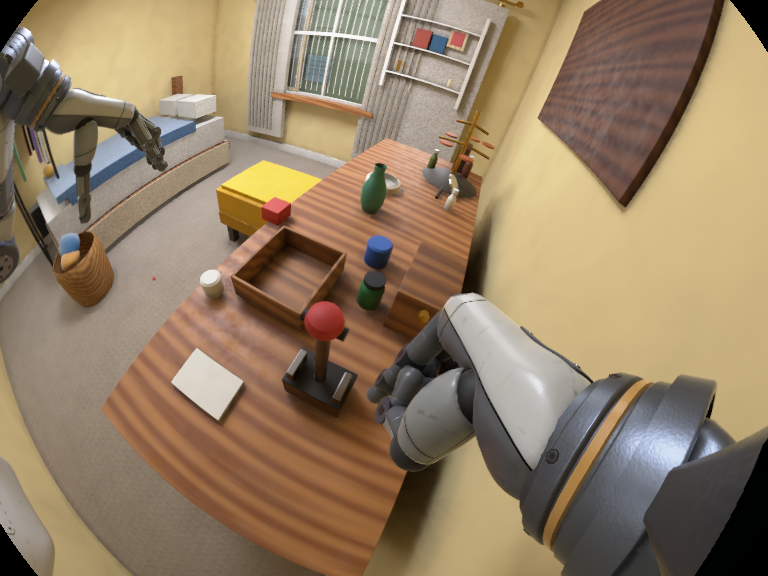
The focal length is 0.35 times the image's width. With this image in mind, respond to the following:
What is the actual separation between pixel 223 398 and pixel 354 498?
315mm

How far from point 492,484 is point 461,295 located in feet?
1.426

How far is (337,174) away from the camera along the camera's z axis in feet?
3.526

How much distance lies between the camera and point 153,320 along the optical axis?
4.189ft

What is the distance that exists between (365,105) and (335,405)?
2.585m

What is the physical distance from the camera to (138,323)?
122.5cm

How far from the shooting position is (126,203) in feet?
4.757

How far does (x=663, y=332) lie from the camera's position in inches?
7.24

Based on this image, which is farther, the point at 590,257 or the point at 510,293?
the point at 510,293

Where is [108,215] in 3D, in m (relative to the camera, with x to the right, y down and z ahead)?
(-2.204, -0.580, 1.309)

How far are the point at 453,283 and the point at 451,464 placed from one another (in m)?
0.444

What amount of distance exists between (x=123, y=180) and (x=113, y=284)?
2.848 feet

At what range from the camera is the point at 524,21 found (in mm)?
1229

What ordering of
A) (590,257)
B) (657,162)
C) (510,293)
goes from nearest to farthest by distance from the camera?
(657,162) → (590,257) → (510,293)

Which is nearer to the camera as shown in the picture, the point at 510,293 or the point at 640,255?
the point at 640,255

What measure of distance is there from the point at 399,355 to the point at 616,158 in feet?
1.766

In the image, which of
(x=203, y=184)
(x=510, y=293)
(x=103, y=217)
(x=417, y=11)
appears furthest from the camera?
(x=203, y=184)

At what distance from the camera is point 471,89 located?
69.50 inches

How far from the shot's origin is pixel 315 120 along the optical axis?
2.573 meters

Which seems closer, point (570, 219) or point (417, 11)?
point (570, 219)

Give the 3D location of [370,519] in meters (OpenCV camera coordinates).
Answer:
(-0.025, 0.425, 0.371)

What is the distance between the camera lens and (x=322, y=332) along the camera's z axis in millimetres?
298

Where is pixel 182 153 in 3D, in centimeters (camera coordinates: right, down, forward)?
(-191.9, -128.1, 185.9)
